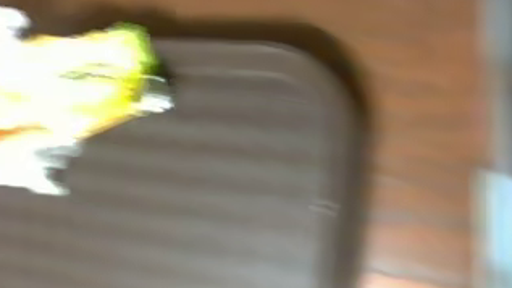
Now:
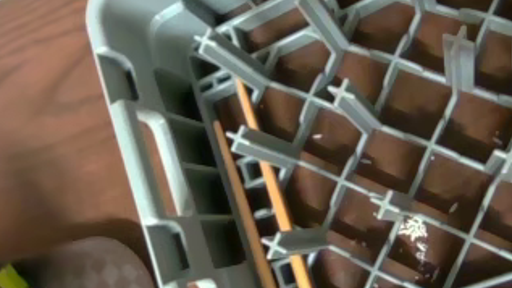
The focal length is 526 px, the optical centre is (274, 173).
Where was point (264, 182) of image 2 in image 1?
out of view
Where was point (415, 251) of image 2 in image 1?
out of view
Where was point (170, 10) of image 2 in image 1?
out of view
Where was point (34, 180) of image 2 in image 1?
out of view
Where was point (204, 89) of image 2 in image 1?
out of view
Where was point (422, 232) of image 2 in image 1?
out of view
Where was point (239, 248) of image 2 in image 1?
out of view
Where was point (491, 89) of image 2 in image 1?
out of view
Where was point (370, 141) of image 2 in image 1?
out of view
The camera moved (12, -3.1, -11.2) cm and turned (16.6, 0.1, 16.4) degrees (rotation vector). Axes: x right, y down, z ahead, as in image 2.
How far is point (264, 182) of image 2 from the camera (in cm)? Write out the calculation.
Match in image 1: out of view, so can't triangulate
Depth by eye ≈ 32.2 cm
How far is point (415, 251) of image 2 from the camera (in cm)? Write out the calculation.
Match in image 1: out of view, so can't triangulate
Depth by eye ≈ 30.3 cm
